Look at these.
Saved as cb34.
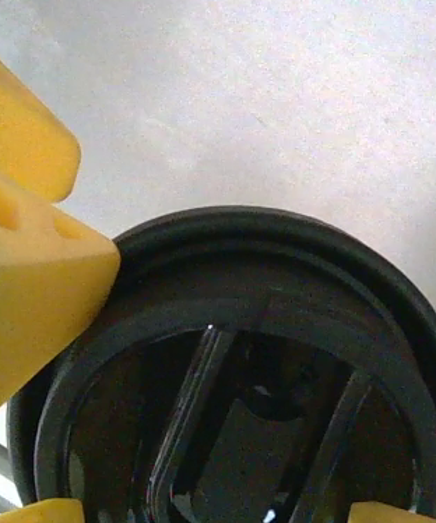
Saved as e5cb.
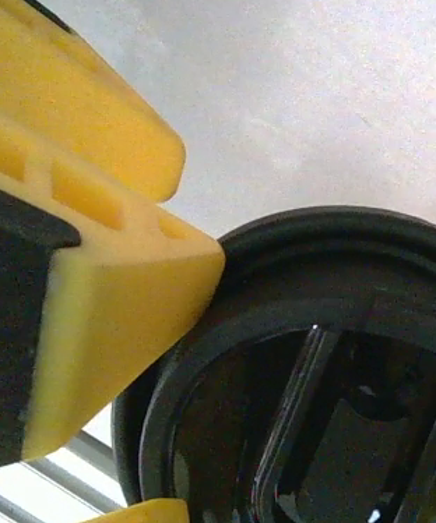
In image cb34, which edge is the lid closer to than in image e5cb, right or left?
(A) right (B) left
(B)
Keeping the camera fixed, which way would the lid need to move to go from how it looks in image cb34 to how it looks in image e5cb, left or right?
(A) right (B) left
(A)
